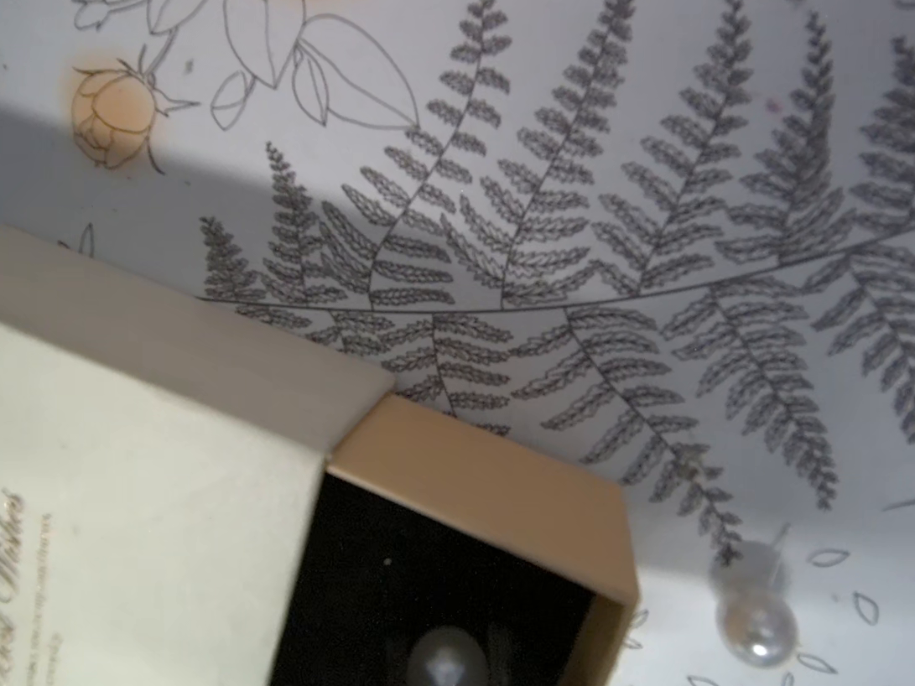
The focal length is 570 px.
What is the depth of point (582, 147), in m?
0.097
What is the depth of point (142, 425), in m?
0.082
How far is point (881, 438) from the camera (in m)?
0.099
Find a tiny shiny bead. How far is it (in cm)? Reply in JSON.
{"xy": [446, 675], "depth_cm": 7.7}
